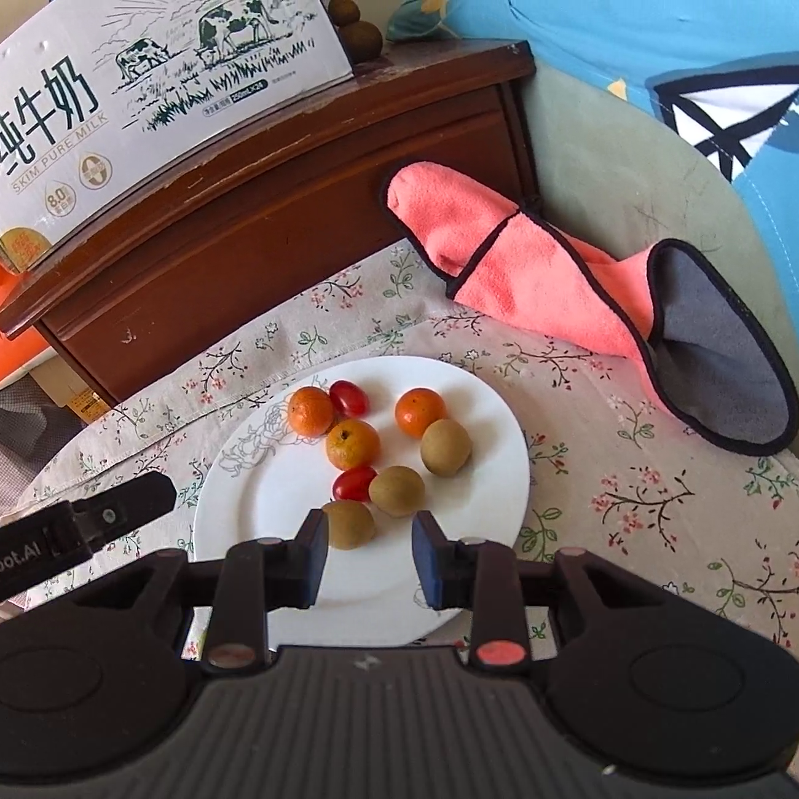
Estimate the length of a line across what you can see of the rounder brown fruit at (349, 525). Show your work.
Actual size ≈ 2.5 cm
Edge pixels: (344, 500), (355, 548)
Size in pixels = √((355 − 344)² + (548 − 500)²) = 49 px
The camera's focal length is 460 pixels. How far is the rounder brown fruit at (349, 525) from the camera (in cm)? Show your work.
Depth = focal length × actual size / size in pixels = 460 × 2.5 / 49 = 23.5 cm
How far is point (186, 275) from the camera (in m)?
0.34
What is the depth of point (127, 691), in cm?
4.4
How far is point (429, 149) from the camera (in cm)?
31.5
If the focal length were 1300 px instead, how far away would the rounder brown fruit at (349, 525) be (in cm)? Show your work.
Depth = focal length × actual size / size in pixels = 1300 × 2.5 / 49 = 66.3 cm
